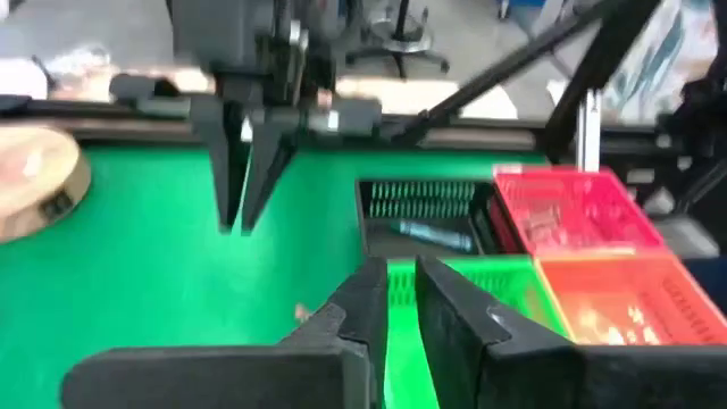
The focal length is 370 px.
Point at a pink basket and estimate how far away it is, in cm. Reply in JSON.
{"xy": [571, 211], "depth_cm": 45.3}
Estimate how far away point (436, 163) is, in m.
0.494
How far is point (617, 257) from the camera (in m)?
0.349
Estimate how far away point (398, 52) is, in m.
2.174
